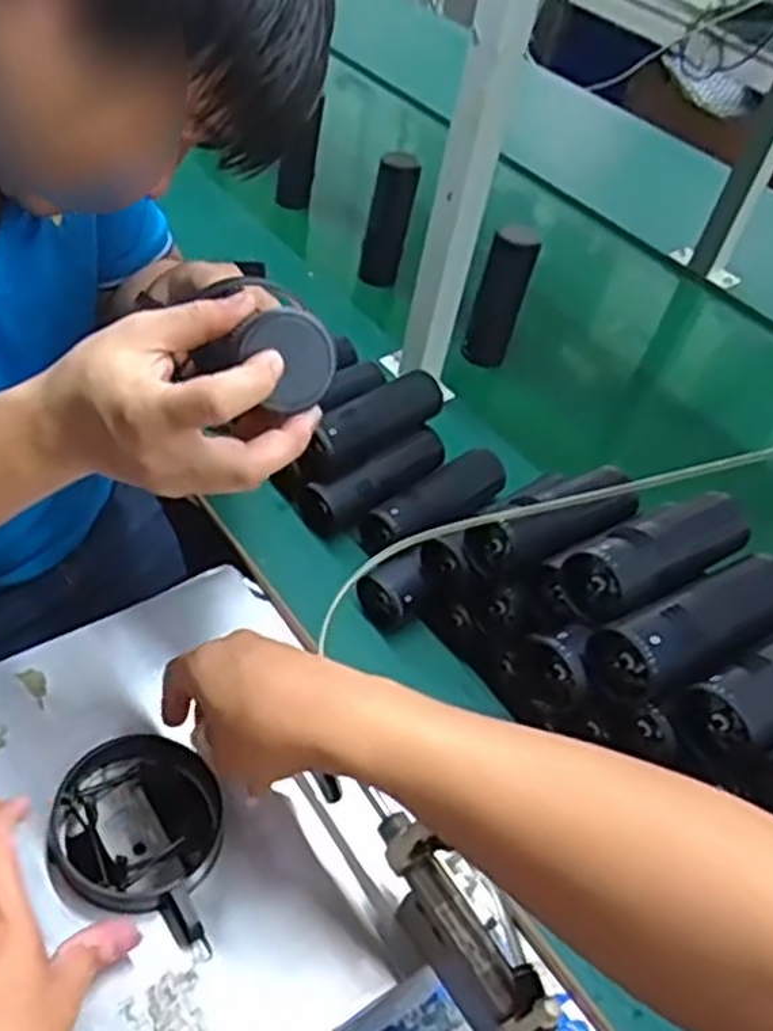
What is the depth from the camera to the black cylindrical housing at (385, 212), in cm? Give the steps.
Edge pixels: (403, 152), (374, 286)
Real span across the view ≈ 18.4 cm
Apparent span = √((403 − 374)² + (286 − 152)²) = 137 px
Focal length ≈ 870 px
Distance from the camera = focal length × real span ÷ apparent span = 870 × 18.4 ÷ 137 = 116.8 cm
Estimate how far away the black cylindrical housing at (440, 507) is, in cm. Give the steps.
Edge pixels: (364, 550), (501, 463)
Real span across the view ≈ 16.4 cm
Apparent span = √((501 − 364)² + (550 − 463)²) = 162 px
Distance from the camera = focal length × real span ÷ apparent span = 870 × 16.4 ÷ 162 = 88.1 cm
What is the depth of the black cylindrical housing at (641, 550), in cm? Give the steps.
Edge pixels: (562, 596), (740, 508)
Real span across the view ≈ 15.2 cm
Apparent span = √((740 − 562)² + (596 − 508)²) = 199 px
Distance from the camera = focal length × real span ÷ apparent span = 870 × 15.2 ÷ 199 = 66.5 cm
